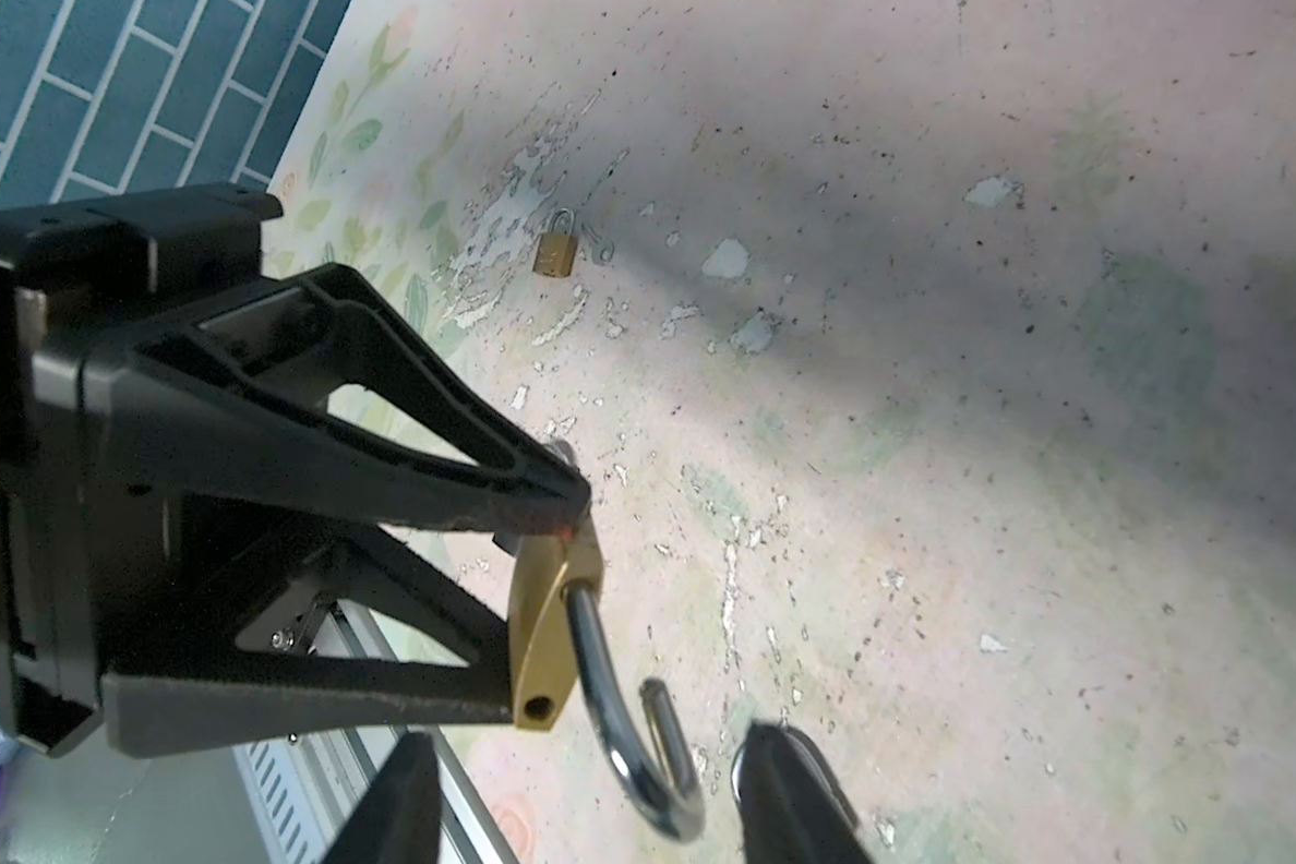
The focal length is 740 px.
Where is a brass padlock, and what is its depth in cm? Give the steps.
Pixel: (555, 562)
Opposite edges: (530, 729), (564, 538)
Size in pixels = √((564 − 530)² + (729 − 538)²) = 194 px
Real size ≈ 3.5 cm
Depth = focal length × real size ÷ size in pixels = 740 × 3.5 ÷ 194 = 13.4 cm
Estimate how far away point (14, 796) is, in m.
0.684
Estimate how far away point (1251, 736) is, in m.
0.180
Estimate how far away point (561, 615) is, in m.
0.126
